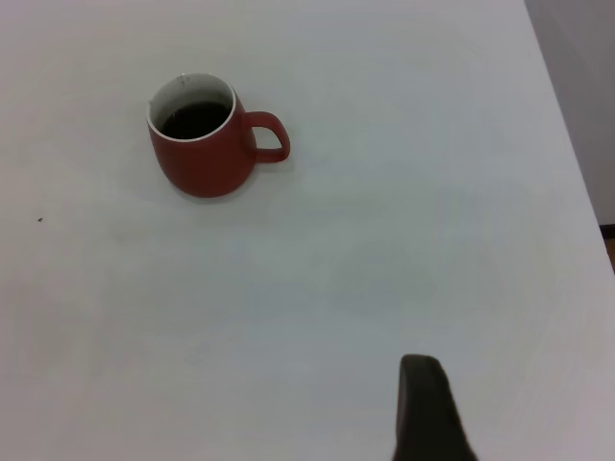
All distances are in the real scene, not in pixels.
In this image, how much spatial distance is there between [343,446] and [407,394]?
36.4 cm

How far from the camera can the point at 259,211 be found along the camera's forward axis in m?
0.555

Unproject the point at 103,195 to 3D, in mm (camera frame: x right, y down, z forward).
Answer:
(-193, -39, 571)

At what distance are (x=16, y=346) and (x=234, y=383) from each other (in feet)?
0.623

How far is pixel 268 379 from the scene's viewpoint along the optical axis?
475mm

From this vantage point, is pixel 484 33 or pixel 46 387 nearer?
pixel 46 387

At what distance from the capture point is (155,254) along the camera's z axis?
53.7cm

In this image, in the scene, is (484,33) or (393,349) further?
(484,33)

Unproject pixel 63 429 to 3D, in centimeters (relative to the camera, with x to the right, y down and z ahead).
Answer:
(-18.7, 15.3, 46.2)

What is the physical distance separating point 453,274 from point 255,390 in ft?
0.647

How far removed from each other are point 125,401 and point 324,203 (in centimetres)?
24.6

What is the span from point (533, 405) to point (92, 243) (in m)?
0.403

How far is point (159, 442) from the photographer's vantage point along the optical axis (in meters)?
0.454

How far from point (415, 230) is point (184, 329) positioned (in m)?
0.225

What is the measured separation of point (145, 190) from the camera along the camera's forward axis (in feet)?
1.875

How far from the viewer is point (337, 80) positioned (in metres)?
0.631

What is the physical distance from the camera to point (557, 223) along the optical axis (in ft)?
1.753

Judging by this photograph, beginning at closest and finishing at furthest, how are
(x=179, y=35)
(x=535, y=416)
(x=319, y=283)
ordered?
(x=535, y=416)
(x=319, y=283)
(x=179, y=35)

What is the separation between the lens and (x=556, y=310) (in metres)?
0.494

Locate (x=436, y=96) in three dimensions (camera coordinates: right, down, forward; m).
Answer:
(0.141, -0.146, 0.614)

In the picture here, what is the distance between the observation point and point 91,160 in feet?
1.942

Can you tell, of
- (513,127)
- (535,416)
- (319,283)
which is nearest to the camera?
(535,416)

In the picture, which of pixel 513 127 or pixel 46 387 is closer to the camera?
pixel 46 387
